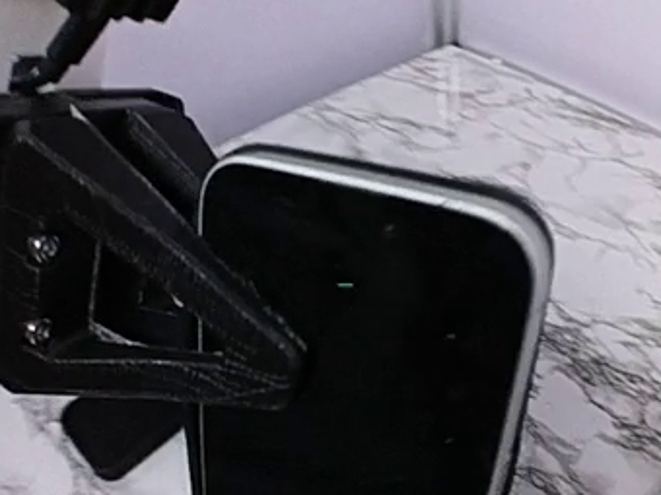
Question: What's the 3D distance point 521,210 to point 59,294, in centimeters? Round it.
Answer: Around 10 centimeters, point to point.

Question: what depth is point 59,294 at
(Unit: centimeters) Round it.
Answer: Approximately 15 centimeters.

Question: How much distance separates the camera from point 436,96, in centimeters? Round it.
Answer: About 72 centimeters from the camera.

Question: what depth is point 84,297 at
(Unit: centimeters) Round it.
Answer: Depth: 15 centimeters.

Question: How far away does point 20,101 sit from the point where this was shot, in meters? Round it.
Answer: Depth: 0.14 meters.

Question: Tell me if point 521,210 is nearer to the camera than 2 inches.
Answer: no

